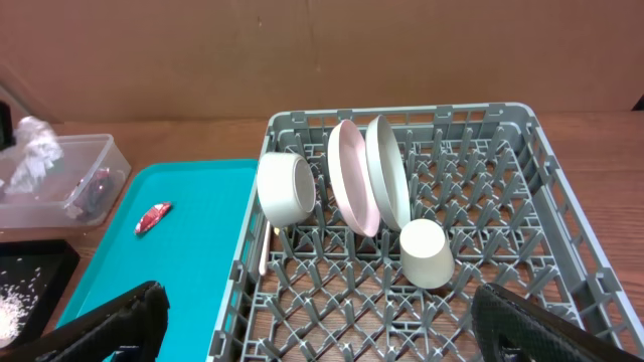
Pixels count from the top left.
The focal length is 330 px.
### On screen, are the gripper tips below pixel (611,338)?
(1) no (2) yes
(1)

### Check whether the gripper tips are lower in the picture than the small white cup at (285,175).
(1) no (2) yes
(2)

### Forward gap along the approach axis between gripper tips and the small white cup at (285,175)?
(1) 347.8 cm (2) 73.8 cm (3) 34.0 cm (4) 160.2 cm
(3)

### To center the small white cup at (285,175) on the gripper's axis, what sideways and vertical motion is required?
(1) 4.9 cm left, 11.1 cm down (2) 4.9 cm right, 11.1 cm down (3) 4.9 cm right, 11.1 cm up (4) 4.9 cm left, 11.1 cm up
(1)

